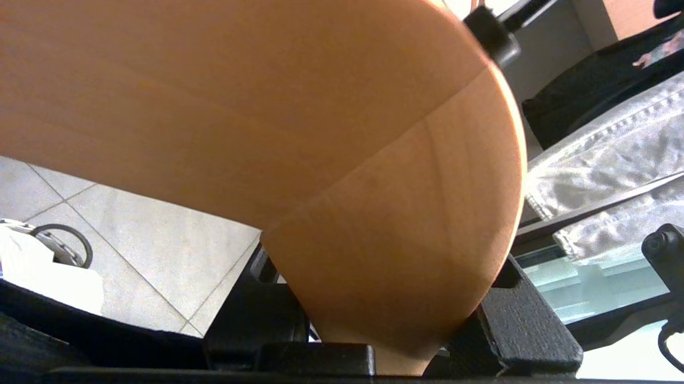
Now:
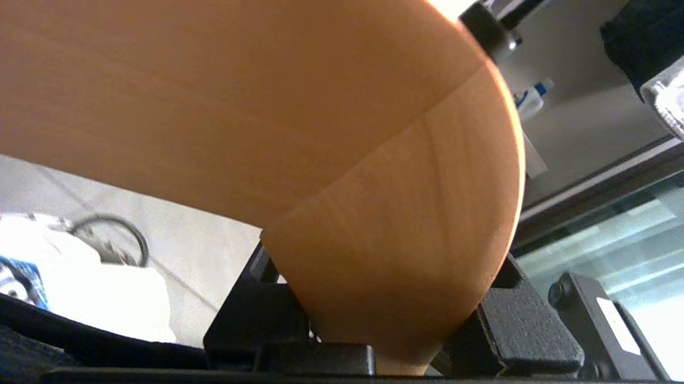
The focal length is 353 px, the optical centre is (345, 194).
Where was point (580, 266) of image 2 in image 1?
hidden
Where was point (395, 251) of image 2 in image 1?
moved
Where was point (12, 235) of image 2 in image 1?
out of view
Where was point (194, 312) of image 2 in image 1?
[144, 299]
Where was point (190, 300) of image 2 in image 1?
[142, 288]
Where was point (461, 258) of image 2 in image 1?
on the gripper
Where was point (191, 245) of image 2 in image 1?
[152, 240]
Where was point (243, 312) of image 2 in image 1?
on the gripper
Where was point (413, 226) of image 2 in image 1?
moved
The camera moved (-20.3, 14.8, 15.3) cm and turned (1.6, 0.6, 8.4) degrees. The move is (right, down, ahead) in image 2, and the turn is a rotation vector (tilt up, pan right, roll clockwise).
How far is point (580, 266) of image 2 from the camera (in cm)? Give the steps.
Same point in image 1: hidden, so can't triangulate
Depth by eye ≈ 120.4 cm
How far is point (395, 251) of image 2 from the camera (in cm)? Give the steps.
Same point in image 1: it moved, so can't triangulate
Depth by eye ≈ 7.6 cm
